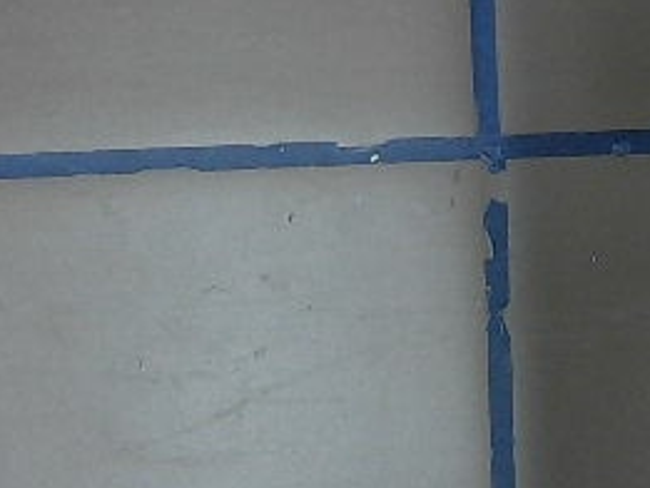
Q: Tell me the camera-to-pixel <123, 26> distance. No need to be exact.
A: Somewhere near 47 cm.
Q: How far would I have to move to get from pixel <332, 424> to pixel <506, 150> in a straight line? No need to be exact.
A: Best guess: 14 cm.
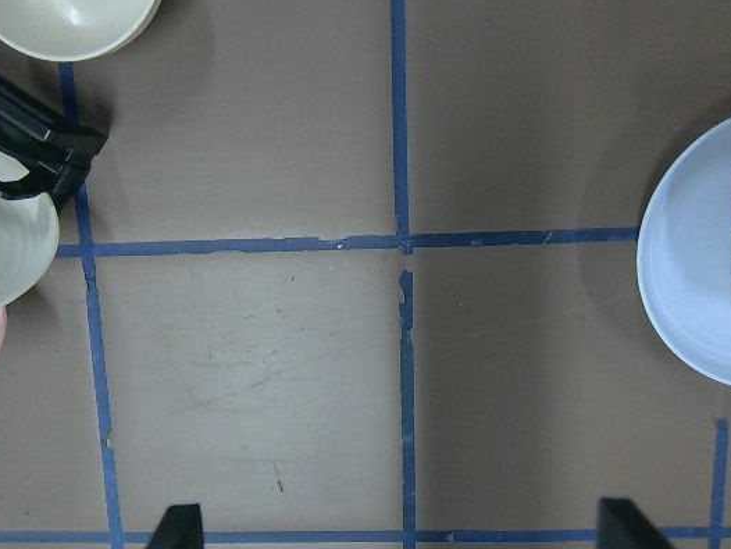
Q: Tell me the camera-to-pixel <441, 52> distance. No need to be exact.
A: Somewhere near 46 cm.
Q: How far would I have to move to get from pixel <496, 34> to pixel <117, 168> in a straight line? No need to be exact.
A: Best guess: 29 cm.
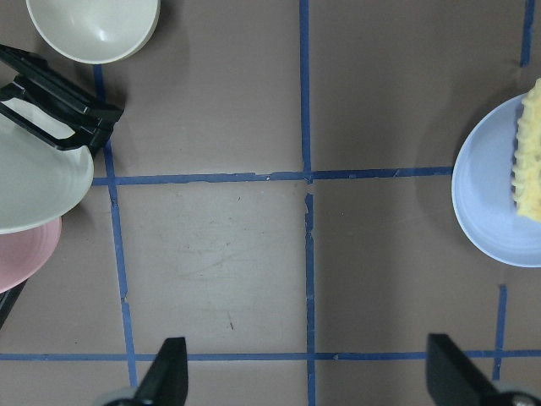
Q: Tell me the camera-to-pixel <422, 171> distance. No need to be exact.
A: Somewhere near 46 cm.
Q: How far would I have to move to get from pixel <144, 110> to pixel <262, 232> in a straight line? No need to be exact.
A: Best guess: 20 cm.
